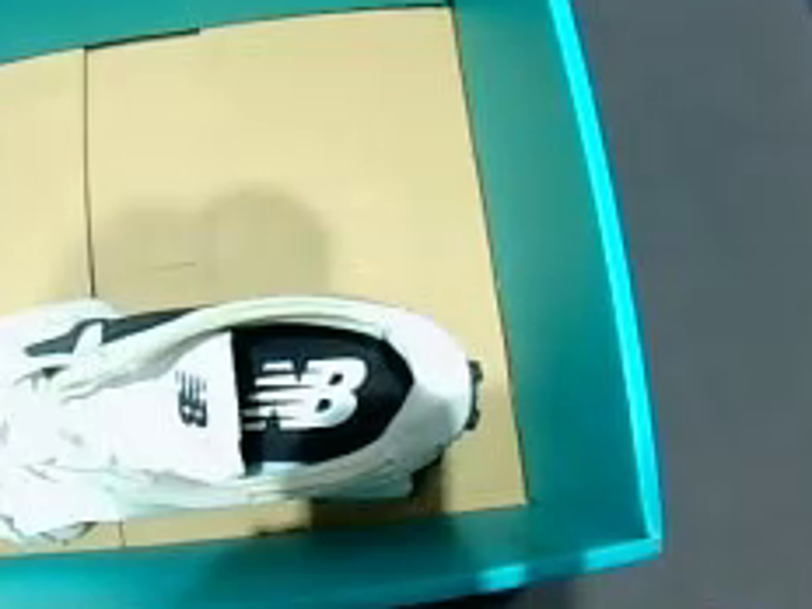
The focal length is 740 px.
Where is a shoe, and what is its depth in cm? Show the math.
Pixel: (61, 418)
Edges: (152, 316), (178, 510)
Size in pixels = sqrt((178 - 152)^2 + (510 - 316)^2) = 196 px
Actual size ≈ 7.4 cm
Depth = focal length * actual size / size in pixels = 740 * 7.4 / 196 = 27.9 cm
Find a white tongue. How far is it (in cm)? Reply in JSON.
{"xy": [176, 418], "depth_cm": 26.2}
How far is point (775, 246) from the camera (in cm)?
43.1
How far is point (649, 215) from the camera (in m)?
0.42
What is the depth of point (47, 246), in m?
0.35
